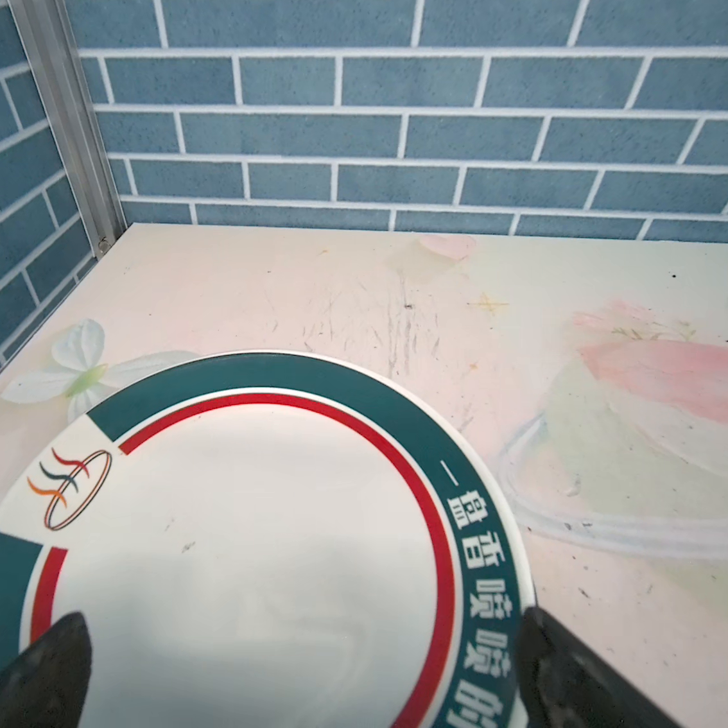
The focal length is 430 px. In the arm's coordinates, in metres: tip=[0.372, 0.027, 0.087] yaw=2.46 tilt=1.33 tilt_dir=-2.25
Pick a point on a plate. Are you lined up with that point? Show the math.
Plate: pixel (271, 528)
Where the gripper would land if lowered vertically: (301, 720)
Gap right in the image ≈ -0.013 m
Gap up in the image ≈ 0.049 m
Image right, in the arm's axes = (cos(yaw), sin(yaw)) = (cos(2.46), sin(2.46)) = (-0.777, 0.630)
Image up, in the arm's axes = (-sin(yaw), cos(yaw)) = (-0.630, -0.777)
Move = gap right · image right + gap up · image up = -0.013 · (-0.777, 0.630) + 0.049 · (-0.630, -0.777) = (-0.021, -0.046) m
New position = tip + move = (0.372, 0.027) + (-0.021, -0.046) = (0.351, -0.019) m
Distance to move = √((-0.021)² + (-0.046)²) = 0.051 m
Lined up (within 0.02 m)? 0.051 ≥ 0.02, so no
